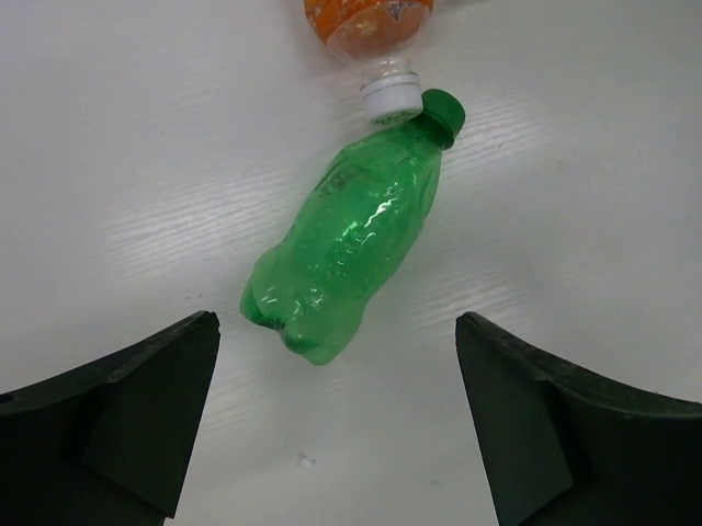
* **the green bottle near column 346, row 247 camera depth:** 0.20 m.
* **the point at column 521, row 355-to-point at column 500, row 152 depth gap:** 0.16 m.
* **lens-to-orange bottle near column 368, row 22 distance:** 0.20 m.
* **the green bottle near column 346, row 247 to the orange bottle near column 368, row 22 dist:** 0.11 m.
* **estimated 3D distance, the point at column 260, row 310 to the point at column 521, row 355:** 0.13 m.
